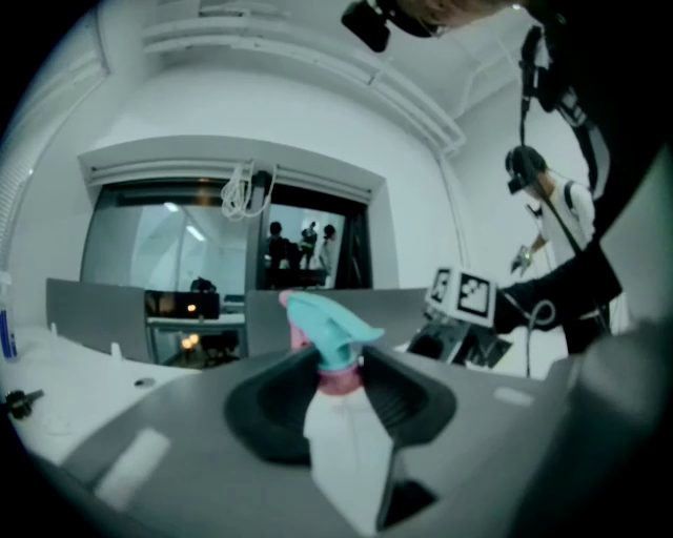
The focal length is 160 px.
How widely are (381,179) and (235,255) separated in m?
1.099

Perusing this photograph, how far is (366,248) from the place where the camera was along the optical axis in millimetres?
1144

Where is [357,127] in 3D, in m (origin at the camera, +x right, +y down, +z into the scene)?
(0.148, -1.125, 0.990)

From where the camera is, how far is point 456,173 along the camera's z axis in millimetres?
1602

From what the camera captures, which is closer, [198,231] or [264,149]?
[264,149]

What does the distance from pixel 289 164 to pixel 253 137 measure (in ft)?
0.853

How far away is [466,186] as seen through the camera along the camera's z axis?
1520mm

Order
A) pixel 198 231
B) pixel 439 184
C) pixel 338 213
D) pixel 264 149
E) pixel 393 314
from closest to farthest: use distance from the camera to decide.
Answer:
pixel 393 314, pixel 264 149, pixel 198 231, pixel 338 213, pixel 439 184

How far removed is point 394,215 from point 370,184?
31.8cm

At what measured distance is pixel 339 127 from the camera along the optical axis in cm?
89.9

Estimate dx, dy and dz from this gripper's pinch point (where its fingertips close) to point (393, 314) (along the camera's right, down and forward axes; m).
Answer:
(0.213, 0.122, 0.488)

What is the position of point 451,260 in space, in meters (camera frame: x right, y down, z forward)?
(1.058, -0.100, 1.294)

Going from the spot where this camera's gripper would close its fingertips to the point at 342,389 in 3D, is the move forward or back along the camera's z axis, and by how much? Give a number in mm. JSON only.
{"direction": "back", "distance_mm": 19}

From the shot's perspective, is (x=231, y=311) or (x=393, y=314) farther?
(x=231, y=311)

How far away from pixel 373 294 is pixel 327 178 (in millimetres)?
840

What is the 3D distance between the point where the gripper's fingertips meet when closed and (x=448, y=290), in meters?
0.149

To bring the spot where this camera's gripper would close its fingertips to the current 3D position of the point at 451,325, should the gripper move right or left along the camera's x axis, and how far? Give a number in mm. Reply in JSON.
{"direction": "right", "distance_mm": 148}

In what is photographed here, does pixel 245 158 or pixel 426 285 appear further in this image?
pixel 426 285

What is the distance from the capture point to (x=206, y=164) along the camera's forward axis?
2.092 ft

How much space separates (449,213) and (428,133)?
102.2 centimetres

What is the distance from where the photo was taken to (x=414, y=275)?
0.966 meters

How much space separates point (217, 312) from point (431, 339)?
1143 millimetres

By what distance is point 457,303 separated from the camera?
0.528ft

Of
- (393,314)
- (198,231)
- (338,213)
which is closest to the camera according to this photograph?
(393,314)

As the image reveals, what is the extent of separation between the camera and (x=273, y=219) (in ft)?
3.552

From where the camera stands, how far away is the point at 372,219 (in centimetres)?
112.5

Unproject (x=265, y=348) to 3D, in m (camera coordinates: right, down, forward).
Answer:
(-0.213, 0.229, 0.416)
